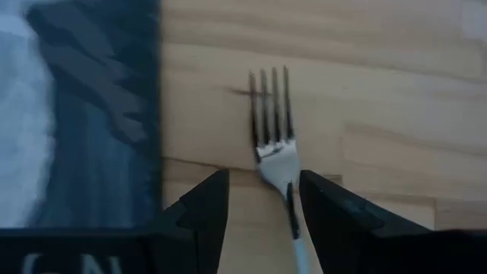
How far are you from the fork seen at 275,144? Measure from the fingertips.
Approx. 19 millimetres.
